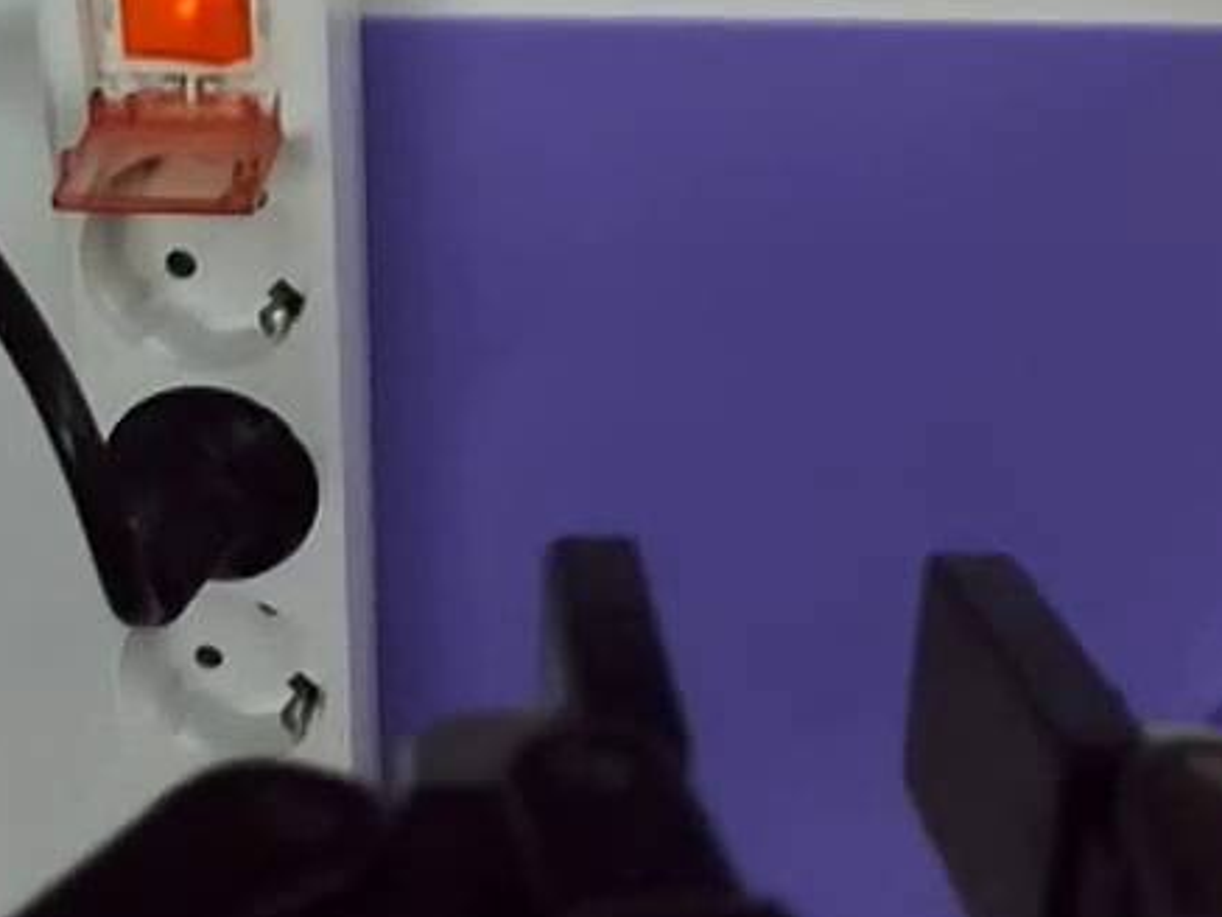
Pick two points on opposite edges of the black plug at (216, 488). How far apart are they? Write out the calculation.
Physical size ≈ 3.6 cm
Edges: (177, 389), (252, 576)
Size in the image = √((252 − 177)² + (576 − 389)²) = 201 px
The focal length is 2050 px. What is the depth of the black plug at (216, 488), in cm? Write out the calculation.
Distance from the camera = focal length × physical size / size in the image = 2050 × 3.6 / 201 = 36.7 cm
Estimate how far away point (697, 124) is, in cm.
37.2
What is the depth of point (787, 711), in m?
0.427
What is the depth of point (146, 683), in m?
0.394
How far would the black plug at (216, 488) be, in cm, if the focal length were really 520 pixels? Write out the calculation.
Distance from the camera = focal length × physical size / size in the image = 520 × 3.6 / 201 = 9.3 cm
